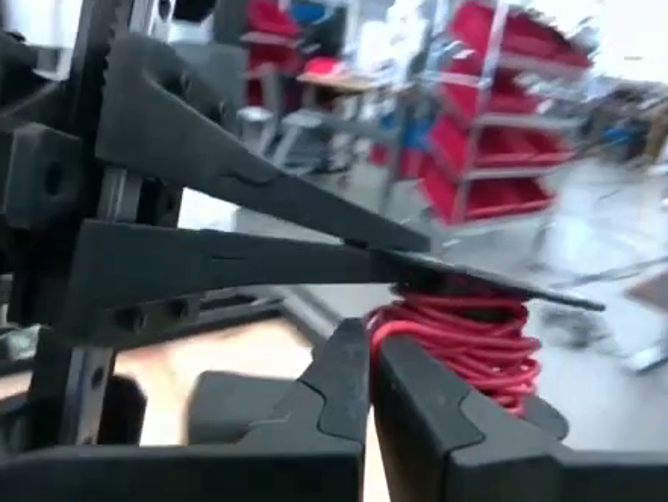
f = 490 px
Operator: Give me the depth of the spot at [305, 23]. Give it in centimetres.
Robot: 440.5 cm
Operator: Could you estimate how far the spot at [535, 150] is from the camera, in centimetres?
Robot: 334.7 cm
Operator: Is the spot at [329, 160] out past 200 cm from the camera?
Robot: Yes
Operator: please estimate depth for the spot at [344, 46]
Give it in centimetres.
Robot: 453.4 cm
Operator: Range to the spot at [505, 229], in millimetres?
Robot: 3878 mm
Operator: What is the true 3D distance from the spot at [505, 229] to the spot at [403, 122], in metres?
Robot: 1.212 m
